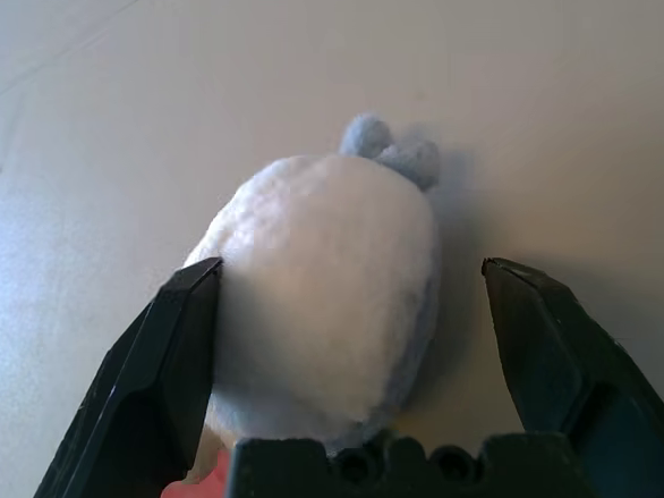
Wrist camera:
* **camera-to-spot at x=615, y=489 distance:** 74 mm
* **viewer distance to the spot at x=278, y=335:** 110 mm
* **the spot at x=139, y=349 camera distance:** 82 mm
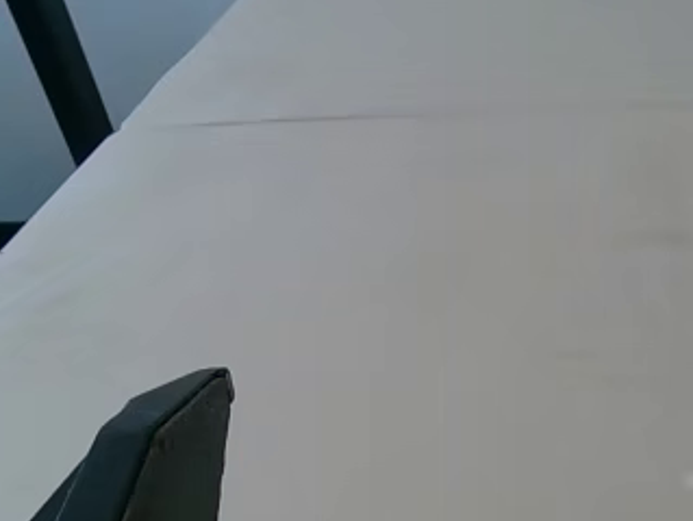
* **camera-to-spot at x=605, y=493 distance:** 220 mm
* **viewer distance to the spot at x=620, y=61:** 458 mm
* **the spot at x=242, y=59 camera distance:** 569 mm
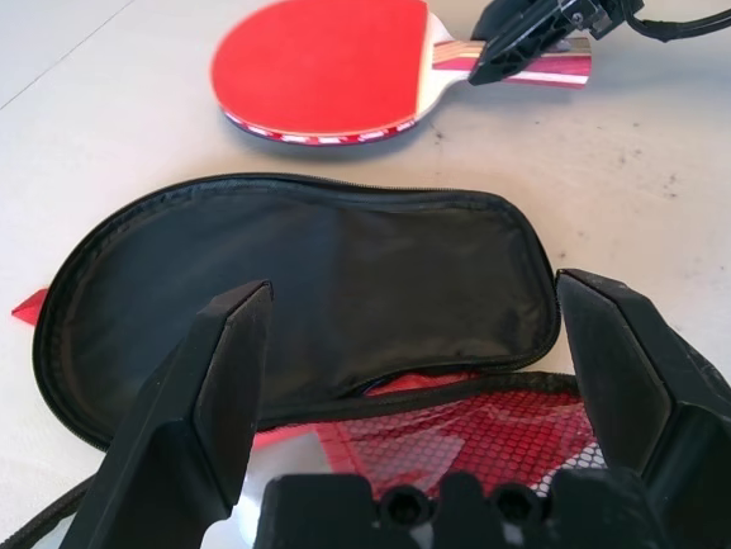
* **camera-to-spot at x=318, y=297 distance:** 275 mm
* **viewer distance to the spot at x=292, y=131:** 343 mm
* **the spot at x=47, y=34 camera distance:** 480 mm
